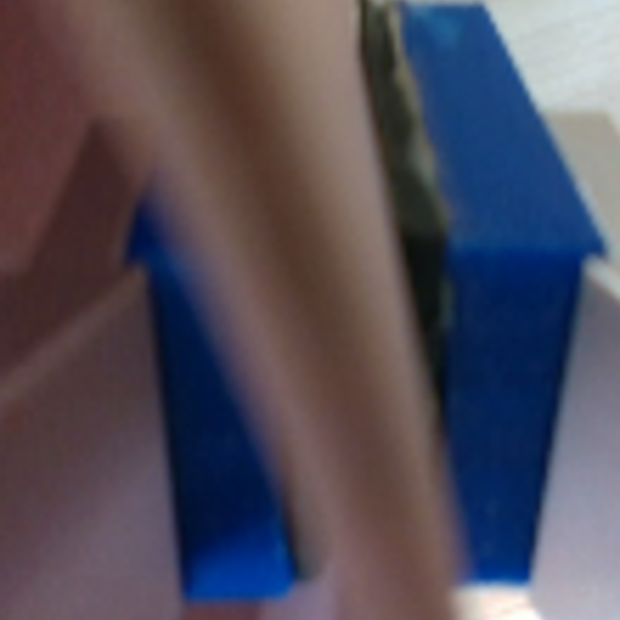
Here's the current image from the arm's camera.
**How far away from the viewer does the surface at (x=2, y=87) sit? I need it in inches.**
4 inches.

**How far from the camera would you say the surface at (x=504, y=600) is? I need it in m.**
0.14 metres.

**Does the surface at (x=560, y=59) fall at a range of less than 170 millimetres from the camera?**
Yes.

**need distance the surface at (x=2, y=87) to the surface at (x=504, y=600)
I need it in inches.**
4 inches.

